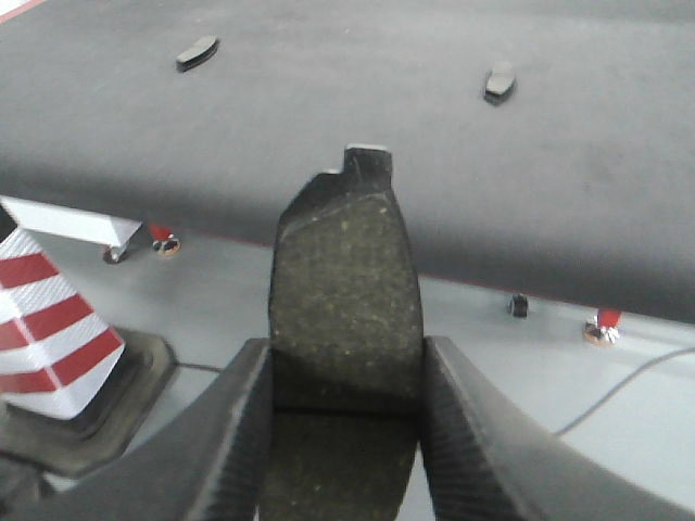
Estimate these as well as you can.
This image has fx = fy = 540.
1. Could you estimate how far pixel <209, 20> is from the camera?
98.5 centimeters, roughly.
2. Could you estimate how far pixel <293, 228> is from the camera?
11.8 centimeters, roughly.
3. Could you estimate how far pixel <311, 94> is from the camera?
76.4 centimeters, roughly.
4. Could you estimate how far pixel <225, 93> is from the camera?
77.7 centimeters, roughly.
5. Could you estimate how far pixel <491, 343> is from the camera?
143.7 centimeters, roughly.
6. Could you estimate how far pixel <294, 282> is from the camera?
11.8 centimeters, roughly.
